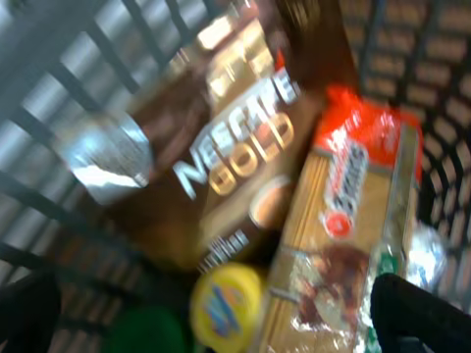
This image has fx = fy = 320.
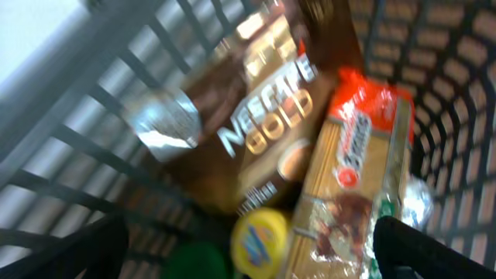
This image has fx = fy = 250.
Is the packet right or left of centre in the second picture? Right.
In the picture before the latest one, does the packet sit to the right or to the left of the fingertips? Right.
